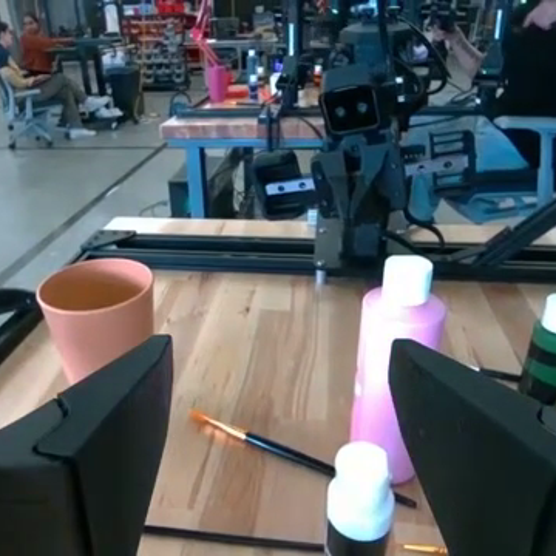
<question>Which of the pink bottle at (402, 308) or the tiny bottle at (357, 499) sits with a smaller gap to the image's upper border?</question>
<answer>The pink bottle.</answer>
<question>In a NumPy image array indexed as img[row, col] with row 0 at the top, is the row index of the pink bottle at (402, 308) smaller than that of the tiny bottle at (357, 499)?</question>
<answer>Yes.</answer>
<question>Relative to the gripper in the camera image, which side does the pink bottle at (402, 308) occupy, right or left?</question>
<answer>Right.</answer>
